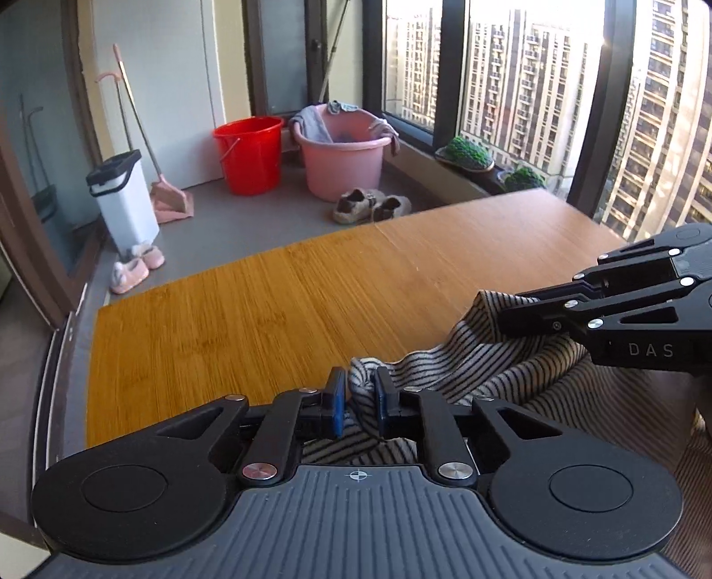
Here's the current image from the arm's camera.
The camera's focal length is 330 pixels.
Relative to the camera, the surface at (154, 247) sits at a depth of 4 ft.
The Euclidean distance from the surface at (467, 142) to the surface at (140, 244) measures 4 ft.
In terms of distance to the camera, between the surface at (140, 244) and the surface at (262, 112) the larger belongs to the surface at (262, 112).
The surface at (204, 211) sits 5 ft from the camera.
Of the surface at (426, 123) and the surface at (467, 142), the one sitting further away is the surface at (426, 123).
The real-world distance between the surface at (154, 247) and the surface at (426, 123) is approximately 4 ft.
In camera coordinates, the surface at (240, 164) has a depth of 5 ft.
